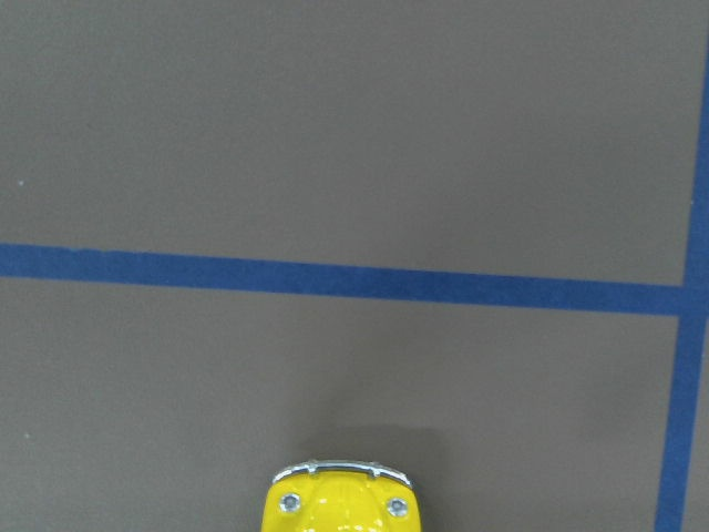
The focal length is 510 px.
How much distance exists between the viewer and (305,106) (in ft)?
0.54

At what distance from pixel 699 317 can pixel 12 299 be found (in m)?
0.23

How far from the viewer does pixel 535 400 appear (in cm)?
17.8

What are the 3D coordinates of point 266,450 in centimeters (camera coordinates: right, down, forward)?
(-2.9, 6.1, 17.2)

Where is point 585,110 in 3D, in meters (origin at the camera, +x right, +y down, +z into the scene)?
(0.077, -0.052, 0.170)

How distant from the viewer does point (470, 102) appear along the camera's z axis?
0.548ft

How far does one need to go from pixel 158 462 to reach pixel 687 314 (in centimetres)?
18.7

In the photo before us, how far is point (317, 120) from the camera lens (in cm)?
16.4

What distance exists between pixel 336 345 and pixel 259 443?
4.2cm

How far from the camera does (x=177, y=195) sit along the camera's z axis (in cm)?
16.2

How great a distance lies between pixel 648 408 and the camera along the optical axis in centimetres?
18.2

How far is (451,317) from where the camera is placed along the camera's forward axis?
0.567 ft

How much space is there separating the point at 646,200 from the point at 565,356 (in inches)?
2.36

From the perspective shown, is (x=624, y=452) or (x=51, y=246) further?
(x=624, y=452)

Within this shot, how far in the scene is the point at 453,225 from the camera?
0.558ft

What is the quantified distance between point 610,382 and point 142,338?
15.9cm

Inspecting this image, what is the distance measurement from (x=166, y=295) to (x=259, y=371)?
39 millimetres

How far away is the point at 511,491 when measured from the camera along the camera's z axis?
18.0 centimetres

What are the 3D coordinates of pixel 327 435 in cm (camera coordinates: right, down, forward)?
(-0.9, 5.6, 17.3)
